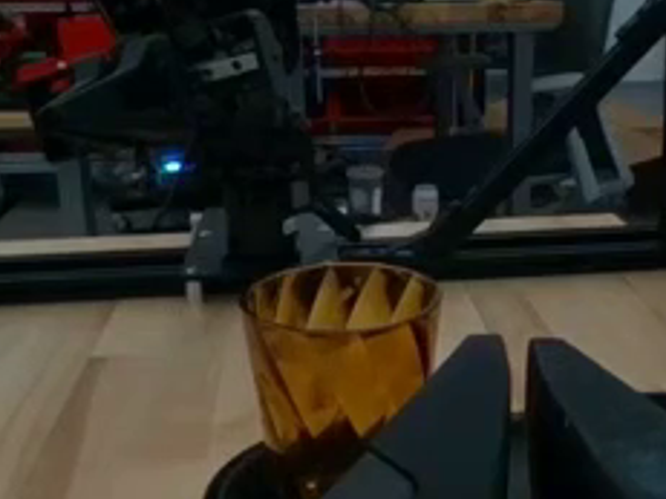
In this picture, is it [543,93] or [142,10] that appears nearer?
[142,10]

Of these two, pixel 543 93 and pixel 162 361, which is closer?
pixel 162 361

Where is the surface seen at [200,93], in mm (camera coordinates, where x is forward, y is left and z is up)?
(561, 76, 92)

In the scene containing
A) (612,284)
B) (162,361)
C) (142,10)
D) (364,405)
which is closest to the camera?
(364,405)

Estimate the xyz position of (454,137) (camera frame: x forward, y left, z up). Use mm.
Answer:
(2566, -341, 312)

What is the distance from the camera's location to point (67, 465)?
1.705 feet

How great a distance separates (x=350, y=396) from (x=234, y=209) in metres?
0.401

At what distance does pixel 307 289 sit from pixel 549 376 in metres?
0.340

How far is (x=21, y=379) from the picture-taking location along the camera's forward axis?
2.062 feet

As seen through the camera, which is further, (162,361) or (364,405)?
(162,361)

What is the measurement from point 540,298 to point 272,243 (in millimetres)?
218

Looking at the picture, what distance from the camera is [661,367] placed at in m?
0.596

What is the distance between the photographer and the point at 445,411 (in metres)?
0.083

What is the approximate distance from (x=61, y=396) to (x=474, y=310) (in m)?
0.298

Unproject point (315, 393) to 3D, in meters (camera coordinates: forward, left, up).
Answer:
(0.380, 0.006, -0.058)

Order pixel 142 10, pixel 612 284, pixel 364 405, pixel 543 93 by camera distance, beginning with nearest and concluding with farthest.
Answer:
pixel 364 405 < pixel 142 10 < pixel 612 284 < pixel 543 93

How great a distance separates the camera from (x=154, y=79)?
21.97 inches

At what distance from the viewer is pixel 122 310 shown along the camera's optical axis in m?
0.741

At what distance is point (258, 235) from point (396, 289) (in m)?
0.346

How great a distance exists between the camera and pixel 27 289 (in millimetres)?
769

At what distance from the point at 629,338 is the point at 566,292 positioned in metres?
0.100

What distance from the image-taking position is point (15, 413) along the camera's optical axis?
0.584m

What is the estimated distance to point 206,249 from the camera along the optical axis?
0.791 meters
